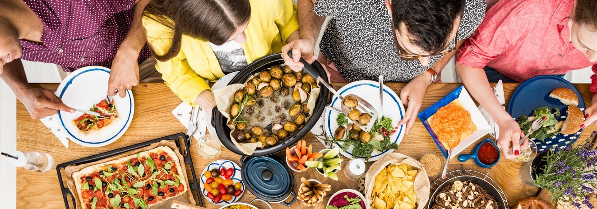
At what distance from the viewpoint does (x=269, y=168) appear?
1.50 metres

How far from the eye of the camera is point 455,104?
5.09 ft

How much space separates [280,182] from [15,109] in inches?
105

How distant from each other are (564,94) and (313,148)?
3.92ft

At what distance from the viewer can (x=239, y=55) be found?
1643 mm

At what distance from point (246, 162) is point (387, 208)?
2.19 ft

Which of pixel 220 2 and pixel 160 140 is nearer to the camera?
pixel 220 2

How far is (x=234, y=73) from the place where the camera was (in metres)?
1.60

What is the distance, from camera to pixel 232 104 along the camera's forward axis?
148 centimetres

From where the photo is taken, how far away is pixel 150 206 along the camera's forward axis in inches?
63.1

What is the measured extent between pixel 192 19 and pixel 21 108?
1.08 m

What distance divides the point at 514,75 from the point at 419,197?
3.11 feet

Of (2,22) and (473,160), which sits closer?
(2,22)

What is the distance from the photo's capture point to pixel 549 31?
139cm

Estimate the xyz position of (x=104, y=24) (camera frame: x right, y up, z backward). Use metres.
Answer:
(-0.96, 0.40, -1.65)

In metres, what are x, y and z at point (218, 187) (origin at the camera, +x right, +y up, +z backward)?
(-0.38, -0.39, -1.56)

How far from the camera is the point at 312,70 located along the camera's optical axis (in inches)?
55.9

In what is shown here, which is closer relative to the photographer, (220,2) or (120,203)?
(220,2)

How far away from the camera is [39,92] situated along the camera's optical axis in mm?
1584

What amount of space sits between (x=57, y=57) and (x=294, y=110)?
1.21 metres

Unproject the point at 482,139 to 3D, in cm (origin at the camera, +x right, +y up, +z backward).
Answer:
(91, -17, -158)
